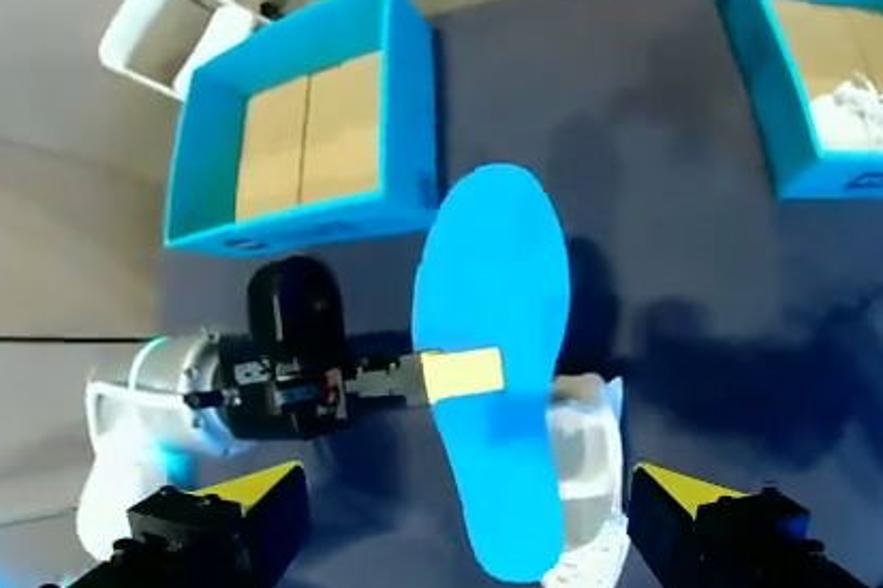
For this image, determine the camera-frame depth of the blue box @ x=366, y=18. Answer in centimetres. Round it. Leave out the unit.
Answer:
50
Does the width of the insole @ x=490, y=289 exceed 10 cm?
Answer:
Nope
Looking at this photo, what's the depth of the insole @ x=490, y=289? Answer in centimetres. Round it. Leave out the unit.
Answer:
25
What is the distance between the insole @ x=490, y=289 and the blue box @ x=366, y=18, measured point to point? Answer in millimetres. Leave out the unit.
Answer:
478
